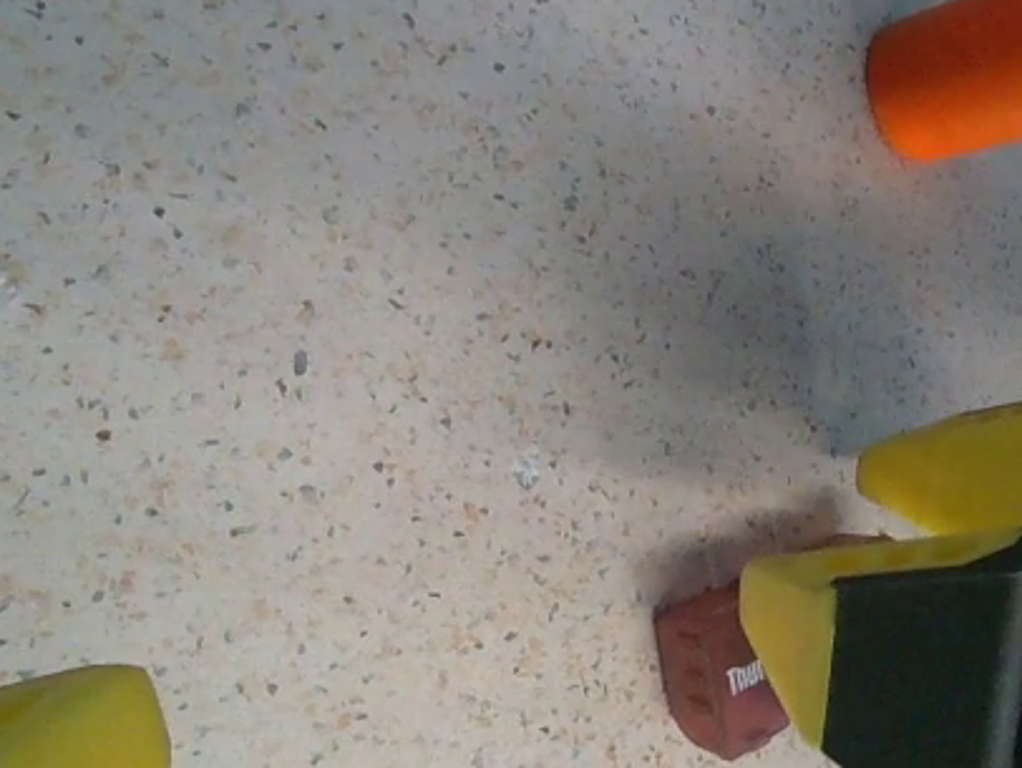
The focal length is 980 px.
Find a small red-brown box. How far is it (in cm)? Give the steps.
Location: (726, 711)
Edge pixels: (688, 601), (743, 755)
Size in pixels = sqrt((743 - 688)**2 + (755 - 601)**2) = 164 px
True size ~ 4.2 cm
Depth = focal length * true size / size in pixels = 980 * 4.2 / 164 = 25.1 cm
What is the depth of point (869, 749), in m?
0.186
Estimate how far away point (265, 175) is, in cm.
21.0
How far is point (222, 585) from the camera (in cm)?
20.0
